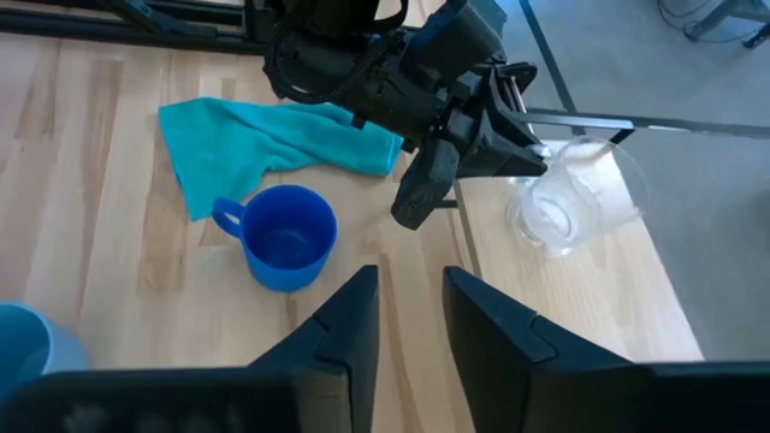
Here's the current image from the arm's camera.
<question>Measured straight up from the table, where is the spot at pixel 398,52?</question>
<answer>24.5 cm</answer>
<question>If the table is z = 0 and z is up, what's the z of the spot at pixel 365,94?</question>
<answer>22.6 cm</answer>
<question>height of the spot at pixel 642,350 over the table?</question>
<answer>14.8 cm</answer>
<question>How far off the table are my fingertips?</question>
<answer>32.3 cm</answer>
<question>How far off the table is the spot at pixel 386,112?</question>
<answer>21.9 cm</answer>
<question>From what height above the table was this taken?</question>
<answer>42.3 cm</answer>
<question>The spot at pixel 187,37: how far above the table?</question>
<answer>1.7 cm</answer>
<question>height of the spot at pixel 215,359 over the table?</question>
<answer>0.0 cm</answer>
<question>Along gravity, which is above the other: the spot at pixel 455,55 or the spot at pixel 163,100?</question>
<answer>the spot at pixel 455,55</answer>
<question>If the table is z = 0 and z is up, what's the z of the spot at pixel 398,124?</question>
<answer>21.3 cm</answer>
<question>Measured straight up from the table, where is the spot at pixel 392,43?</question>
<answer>24.8 cm</answer>
